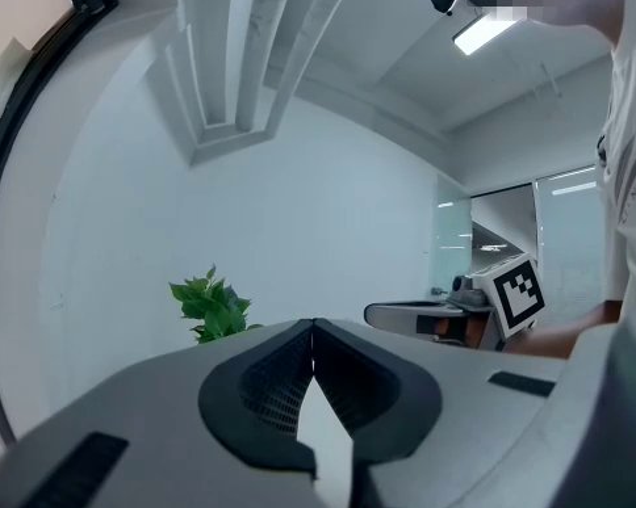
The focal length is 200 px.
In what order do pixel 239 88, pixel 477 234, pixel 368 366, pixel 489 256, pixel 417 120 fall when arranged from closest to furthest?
pixel 368 366 < pixel 239 88 < pixel 417 120 < pixel 477 234 < pixel 489 256

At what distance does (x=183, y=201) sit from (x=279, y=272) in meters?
0.823

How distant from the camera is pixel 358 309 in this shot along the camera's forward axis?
165.0cm

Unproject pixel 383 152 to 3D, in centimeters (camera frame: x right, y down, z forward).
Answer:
(67.5, -102.1, 181.1)

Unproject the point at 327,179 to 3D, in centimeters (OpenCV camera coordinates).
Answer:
(8.3, -61.5, 155.3)

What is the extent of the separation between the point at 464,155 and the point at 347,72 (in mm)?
2162

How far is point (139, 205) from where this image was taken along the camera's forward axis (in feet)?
2.184

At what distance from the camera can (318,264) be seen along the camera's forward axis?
1510 mm

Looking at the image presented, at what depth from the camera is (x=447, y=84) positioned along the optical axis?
172.5 centimetres

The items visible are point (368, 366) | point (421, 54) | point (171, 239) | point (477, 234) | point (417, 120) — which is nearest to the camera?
point (368, 366)

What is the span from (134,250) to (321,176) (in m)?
1.346

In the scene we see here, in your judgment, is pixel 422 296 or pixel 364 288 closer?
pixel 364 288

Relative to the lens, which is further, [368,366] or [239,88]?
[239,88]

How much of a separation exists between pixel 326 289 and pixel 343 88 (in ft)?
7.058

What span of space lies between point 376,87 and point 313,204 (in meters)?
1.943

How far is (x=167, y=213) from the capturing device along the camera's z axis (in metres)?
0.997

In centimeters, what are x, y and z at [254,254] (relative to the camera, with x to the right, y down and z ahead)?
(-43.6, 0.5, 132.7)

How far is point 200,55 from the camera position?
24.16 inches

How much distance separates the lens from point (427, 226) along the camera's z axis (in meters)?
2.029

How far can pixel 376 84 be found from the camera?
195.1cm

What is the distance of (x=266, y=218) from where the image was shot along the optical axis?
1359 mm

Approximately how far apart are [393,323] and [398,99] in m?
3.028

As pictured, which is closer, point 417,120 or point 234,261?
point 234,261
